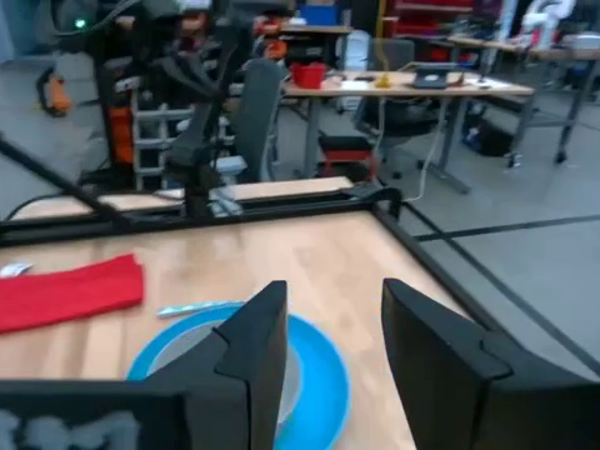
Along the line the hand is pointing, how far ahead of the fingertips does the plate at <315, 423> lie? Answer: Something like 23.4 cm.
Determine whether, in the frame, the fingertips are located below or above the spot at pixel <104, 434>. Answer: The fingertips appear above the spot at pixel <104, 434> in the frame.
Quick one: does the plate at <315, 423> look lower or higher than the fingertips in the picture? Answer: The plate at <315, 423> is lower in the picture.
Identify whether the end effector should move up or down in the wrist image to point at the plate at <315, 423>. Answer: Direction: down.
